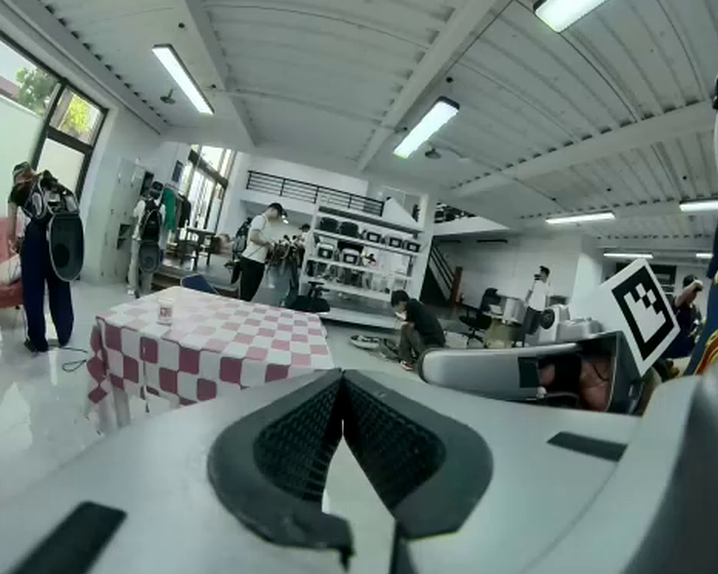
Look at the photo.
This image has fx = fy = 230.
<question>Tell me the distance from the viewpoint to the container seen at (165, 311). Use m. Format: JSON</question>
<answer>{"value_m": 0.635}</answer>
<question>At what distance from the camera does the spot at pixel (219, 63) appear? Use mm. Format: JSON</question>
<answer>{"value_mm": 1455}</answer>
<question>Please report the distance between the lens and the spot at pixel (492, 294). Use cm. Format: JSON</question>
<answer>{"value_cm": 449.4}</answer>
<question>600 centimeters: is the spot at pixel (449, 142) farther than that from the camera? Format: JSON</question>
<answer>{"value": false}</answer>
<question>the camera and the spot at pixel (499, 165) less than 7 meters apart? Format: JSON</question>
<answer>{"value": true}</answer>
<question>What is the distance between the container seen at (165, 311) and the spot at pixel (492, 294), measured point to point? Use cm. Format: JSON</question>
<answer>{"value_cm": 512.5}</answer>
